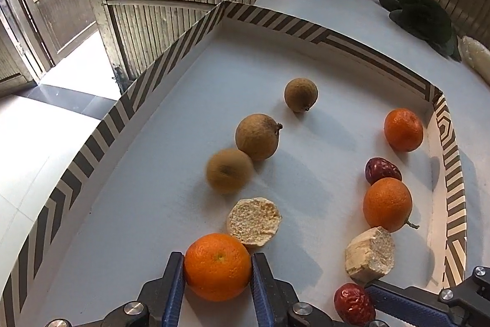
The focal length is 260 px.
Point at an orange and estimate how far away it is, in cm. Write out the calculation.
Pixel: (216, 263)
Endpoints: (183, 267), (251, 267)
Size in the image = 251 − 183 = 68 px
Real size ≈ 3.0 cm
Distance from the camera = focal length × real size / size in the image = 260 × 3.0 / 68 = 11.5 cm
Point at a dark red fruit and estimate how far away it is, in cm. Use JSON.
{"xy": [355, 309], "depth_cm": 10.9}
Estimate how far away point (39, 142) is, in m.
1.116
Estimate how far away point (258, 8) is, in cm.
18.0
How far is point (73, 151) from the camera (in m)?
1.094
